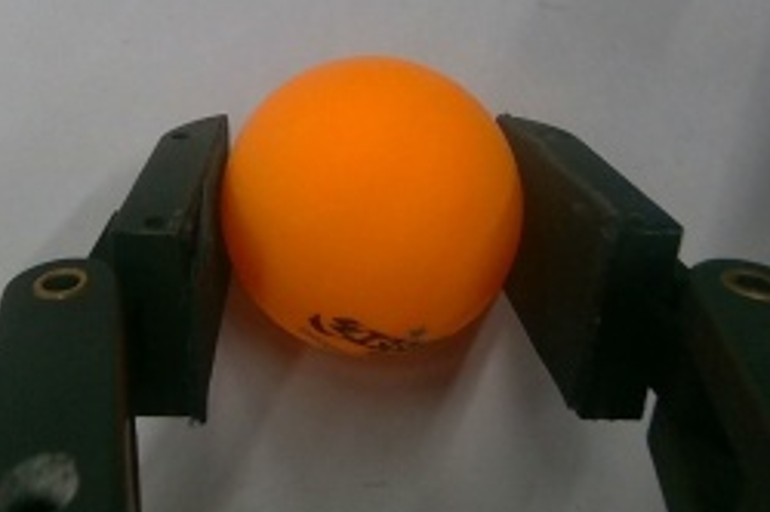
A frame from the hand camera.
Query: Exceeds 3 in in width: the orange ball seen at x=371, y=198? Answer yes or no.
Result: no
